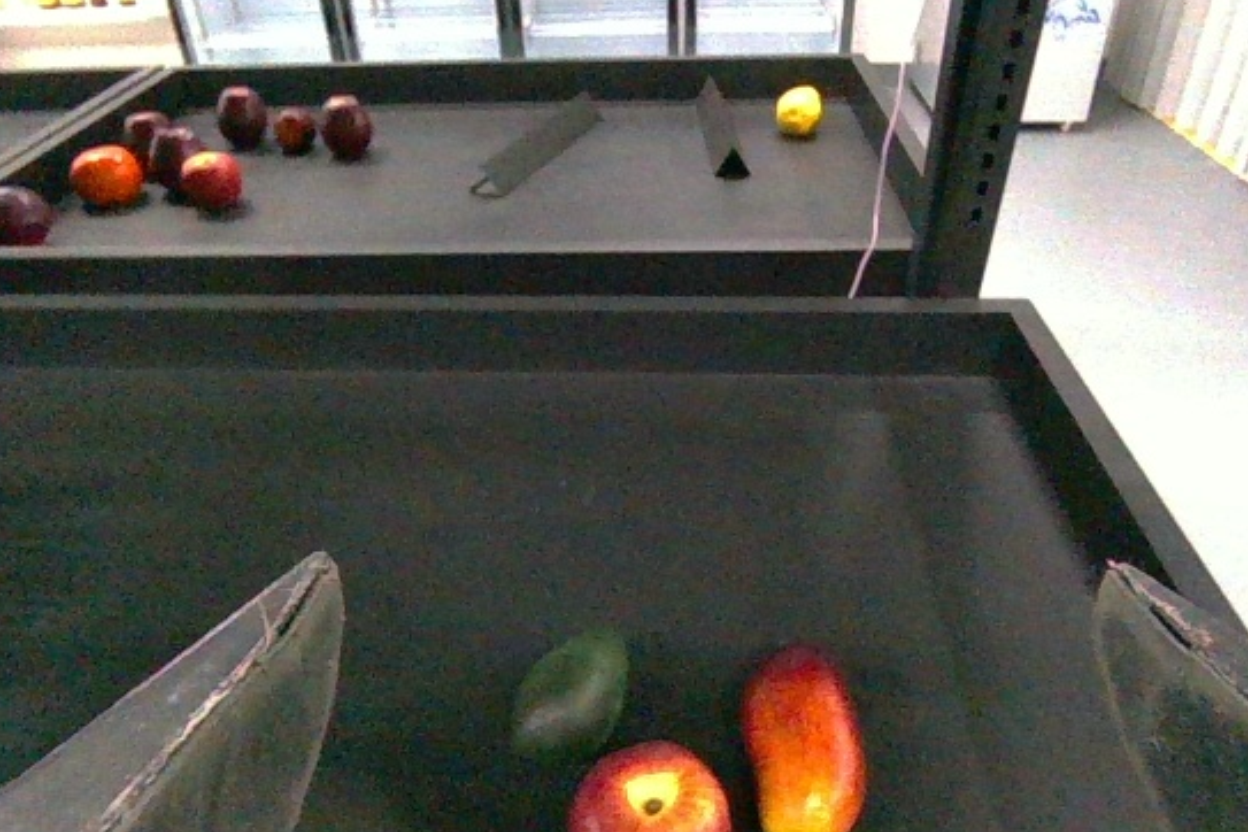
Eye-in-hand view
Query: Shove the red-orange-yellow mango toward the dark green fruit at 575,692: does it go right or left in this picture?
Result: left
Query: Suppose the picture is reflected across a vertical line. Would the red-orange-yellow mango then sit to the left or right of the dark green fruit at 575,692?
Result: left
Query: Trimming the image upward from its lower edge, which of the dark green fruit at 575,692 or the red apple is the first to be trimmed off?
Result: the red apple
